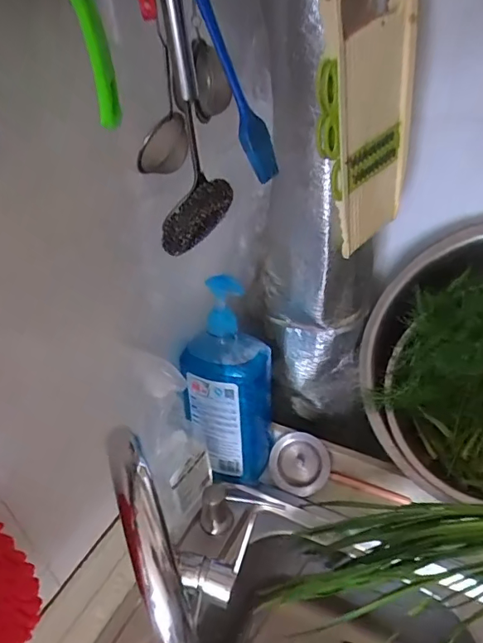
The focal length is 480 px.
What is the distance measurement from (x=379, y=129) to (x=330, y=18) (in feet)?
0.781

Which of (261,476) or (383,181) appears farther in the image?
(261,476)

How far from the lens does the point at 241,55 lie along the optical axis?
57.8cm

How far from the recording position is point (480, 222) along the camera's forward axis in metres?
0.657

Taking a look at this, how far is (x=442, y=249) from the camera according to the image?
2.149 ft

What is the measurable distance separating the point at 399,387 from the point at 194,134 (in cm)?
38.7

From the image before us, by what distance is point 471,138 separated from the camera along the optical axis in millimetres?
665

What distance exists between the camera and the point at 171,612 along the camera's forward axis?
0.811 ft

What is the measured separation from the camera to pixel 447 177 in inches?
29.43

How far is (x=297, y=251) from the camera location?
0.601 metres

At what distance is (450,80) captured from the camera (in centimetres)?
57.1

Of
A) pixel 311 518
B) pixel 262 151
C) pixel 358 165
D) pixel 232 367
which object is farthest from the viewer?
pixel 311 518

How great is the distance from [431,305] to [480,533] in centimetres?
26.1

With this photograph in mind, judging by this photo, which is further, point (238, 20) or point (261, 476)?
point (261, 476)

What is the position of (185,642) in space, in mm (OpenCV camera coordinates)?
(-31, 176, 251)

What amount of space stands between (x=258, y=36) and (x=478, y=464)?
56.8 cm

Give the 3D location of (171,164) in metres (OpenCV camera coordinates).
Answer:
(-0.072, -0.158, 0.505)

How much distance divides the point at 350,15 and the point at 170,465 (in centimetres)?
54.4

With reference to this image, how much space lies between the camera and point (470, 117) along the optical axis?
0.631 meters

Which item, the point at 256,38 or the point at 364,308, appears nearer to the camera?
the point at 256,38

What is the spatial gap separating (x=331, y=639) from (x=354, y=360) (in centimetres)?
39.5

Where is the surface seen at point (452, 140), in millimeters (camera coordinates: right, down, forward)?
(285, -242, 679)

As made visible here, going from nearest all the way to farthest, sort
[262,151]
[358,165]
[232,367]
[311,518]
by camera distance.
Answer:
[262,151]
[358,165]
[232,367]
[311,518]
